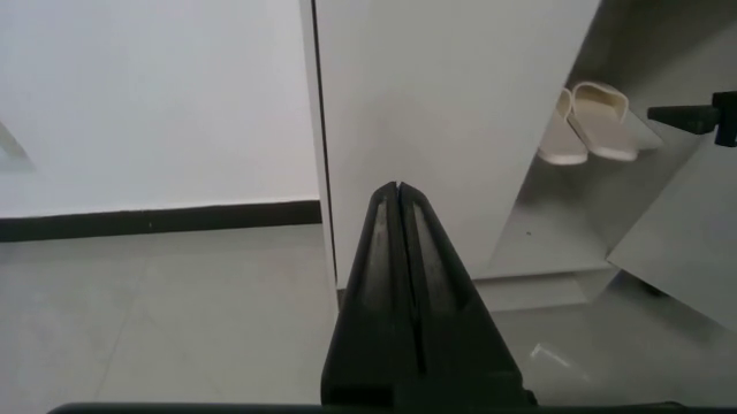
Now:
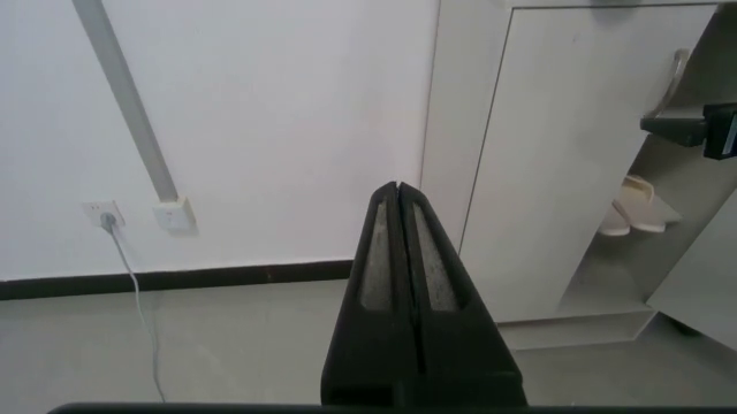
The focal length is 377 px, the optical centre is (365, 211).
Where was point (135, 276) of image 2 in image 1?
out of view
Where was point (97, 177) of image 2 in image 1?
out of view
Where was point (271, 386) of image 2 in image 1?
[124, 365]
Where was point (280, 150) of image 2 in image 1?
[101, 39]
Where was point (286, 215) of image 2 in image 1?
[143, 142]
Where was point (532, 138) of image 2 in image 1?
out of view
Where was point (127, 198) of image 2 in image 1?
out of view
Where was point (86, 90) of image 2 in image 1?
out of view
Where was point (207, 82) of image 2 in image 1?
out of view
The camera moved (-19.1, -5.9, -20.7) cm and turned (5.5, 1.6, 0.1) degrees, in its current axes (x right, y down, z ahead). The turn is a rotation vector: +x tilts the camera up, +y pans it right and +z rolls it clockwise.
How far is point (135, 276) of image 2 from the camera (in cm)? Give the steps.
In image 1: out of view, so can't triangulate
Depth ≈ 82.1 cm
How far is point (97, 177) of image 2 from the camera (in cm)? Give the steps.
In image 1: out of view, so can't triangulate
Depth ≈ 67.8 cm
